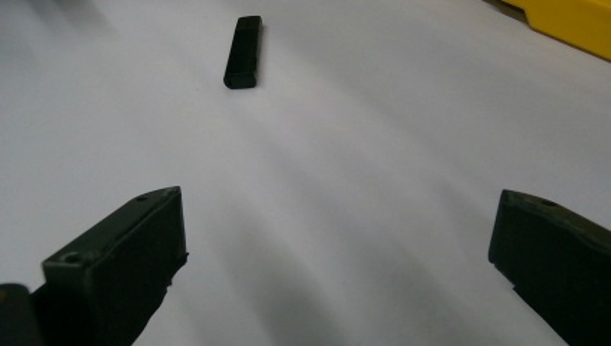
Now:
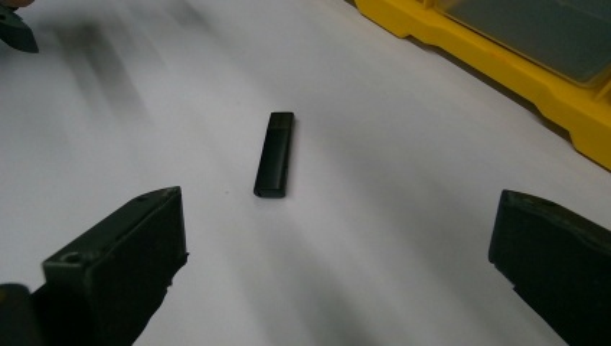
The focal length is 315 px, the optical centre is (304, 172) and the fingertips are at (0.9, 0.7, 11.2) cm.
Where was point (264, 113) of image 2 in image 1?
[231, 22]
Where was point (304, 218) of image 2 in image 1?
[277, 101]
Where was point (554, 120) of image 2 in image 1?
[508, 2]
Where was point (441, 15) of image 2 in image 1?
out of view
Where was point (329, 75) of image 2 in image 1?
out of view
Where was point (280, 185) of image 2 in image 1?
[251, 69]
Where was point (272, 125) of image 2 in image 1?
[239, 27]
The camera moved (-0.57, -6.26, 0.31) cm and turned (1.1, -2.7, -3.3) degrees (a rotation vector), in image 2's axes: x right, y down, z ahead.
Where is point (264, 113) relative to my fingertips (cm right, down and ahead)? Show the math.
Match in image 1: (231, 22)
Lens distortion: small
Corrected for the turn = (231, 22) rotated by (-1.1, 2.7, 3.3) degrees = (255, 27)
Shift in y = 27 - 113 = -86 px
Pixels from centre = 27 - 172 = -145 px
Depth = (focal length * move down - pixels from centre * move ahead) / shift = (315 * (-6.26) - (-145) * 0.31) / (-86) = (-1971.9 - (-44.95)) / (-86) = -1926.95 / (-86) = 22.4 cm
Right of the camera = (x - centre x) * depth / focal length = (264 - 304) * 22.4 / 315 = -2.8 cm
Down from the camera = (y - centre y) * depth / focal length = (113 - 172) * 22.4 / 315 = -4.2 cm
Offset = (right, down, depth) - fingertips = (-2.8, -4.2, 22.4) - (0.9, 0.7, 11.2) = (-3.7, -4.9, 11.2) cm
Between the fingers? no
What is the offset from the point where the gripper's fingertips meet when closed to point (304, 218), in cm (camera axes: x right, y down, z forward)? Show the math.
Match in image 1: (277, 101)
Lens distortion: small
Corrected for the turn = (277, 101) rotated by (-1.1, 2.7, 3.3) degrees = (296, 107)
Shift in y = 107 - 218 = -111 px
Pixels from centre = 107 - 172 = -65 px
Depth = (focal length * move down - pixels from centre * move ahead) / shift = (315 * (-6.26) - (-65) * 0.31) / (-111) = (-1971.9 - (-20.15)) / (-111) = -1951.75 / (-111) = 17.6 cm
Right of the camera = (x - centre x) * depth / focal length = (304 - 304) * 17.6 / 315 = 0.0 cm
Down from the camera = (y - centre y) * depth / focal length = (218 - 172) * 17.6 / 315 = 2.6 cm
Offset = (right, down, depth) - fingertips = (0.0, 2.6, 17.6) - (0.9, 0.7, 11.2) = (-0.9, 1.9, 6.4) cm
Between the fingers? no
